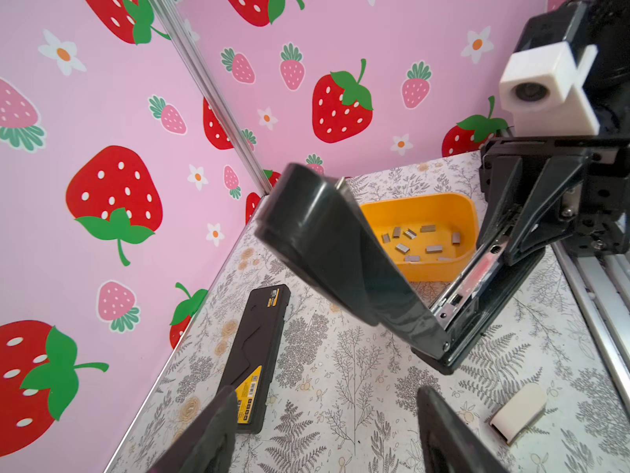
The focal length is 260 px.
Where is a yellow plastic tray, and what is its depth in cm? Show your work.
Location: (448, 211)
Edges: (417, 196), (428, 281)
Apparent size = √((428 - 417)² + (281 - 196)²) = 86 px
Actual size ≈ 16.6 cm
Depth = focal length · actual size / apparent size = 260 · 16.6 / 86 = 50.2 cm
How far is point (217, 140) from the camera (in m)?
0.789
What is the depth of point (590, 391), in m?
0.300
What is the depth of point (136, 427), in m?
0.482
